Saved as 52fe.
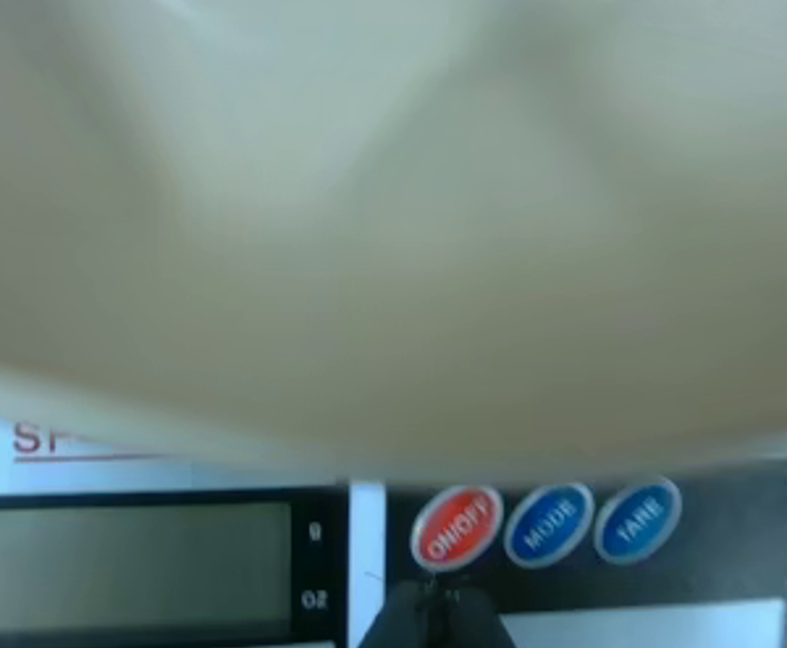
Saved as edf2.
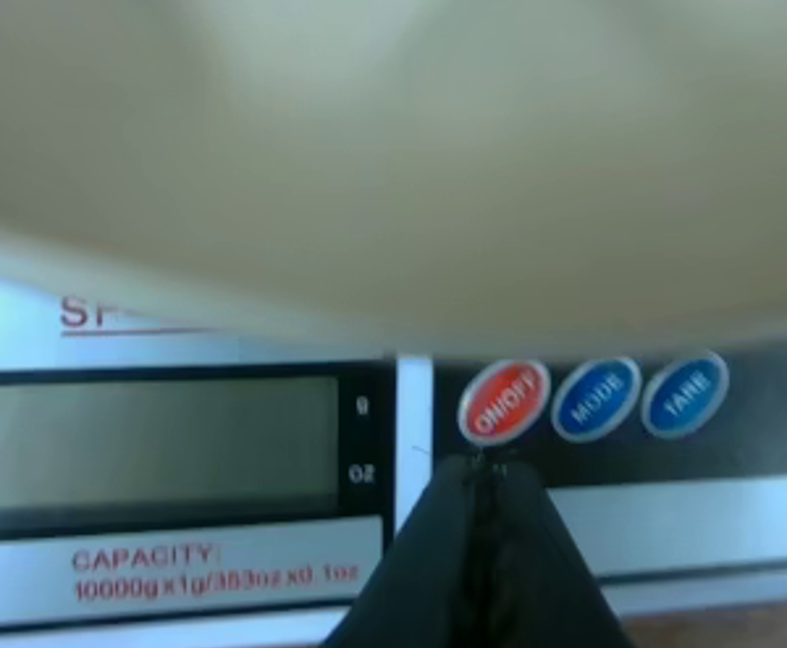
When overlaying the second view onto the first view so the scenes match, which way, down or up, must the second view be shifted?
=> Down.
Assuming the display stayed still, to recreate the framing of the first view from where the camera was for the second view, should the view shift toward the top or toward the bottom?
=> Toward the top.
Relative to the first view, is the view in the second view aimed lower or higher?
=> Lower.
